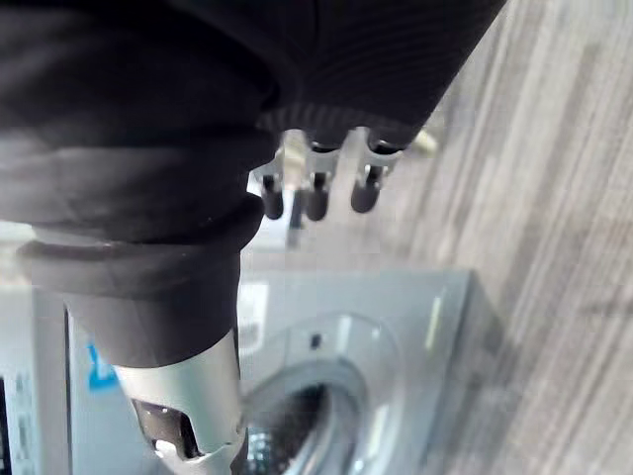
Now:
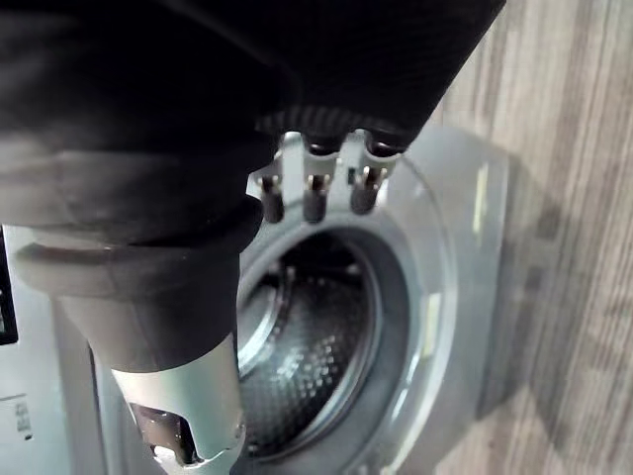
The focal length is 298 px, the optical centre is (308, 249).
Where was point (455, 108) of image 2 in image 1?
[432, 210]
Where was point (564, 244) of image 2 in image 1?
[503, 361]
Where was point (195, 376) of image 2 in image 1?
on the gripper
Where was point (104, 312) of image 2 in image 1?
on the gripper
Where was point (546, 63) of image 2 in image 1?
[514, 199]
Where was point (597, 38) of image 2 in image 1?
[562, 191]
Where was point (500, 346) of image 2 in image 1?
[440, 433]
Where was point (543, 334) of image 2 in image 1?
[475, 433]
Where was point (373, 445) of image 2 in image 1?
out of view
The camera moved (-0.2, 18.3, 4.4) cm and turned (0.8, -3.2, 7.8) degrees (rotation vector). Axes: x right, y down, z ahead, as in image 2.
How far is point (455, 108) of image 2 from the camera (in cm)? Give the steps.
In image 1: (432, 210)
Lens distortion: small
With the camera's turn undone = (432, 210) rotated by (-0.8, 3.2, -7.8) degrees = (445, 195)
Disparity in y = 195 − 108 = 87 px
Pixels from centre = 195 − 249 = -54 px
Depth = (focal length × move down − pixels from centre × move ahead) / disparity = (298 × 18.3 − (-54) × 4.4) / 87 = (5453.4 − (-237.6)) / 87 = 5691 / 87 = 65.4 cm
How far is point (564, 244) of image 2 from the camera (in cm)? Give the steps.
In image 1: (503, 361)
Lens distortion: small
With the camera's turn undone = (503, 361) rotated by (-0.8, 3.2, -7.8) degrees = (543, 340)
Disparity in y = 340 − 244 = 96 px
Pixels from centre = 340 − 249 = 91 px
Depth = (focal length × move down − pixels from centre × move ahead) / disparity = (298 × 18.3 − 91 × 4.4) / 96 = (5453.4 − 400.4) / 96 = 5053 / 96 = 52.6 cm
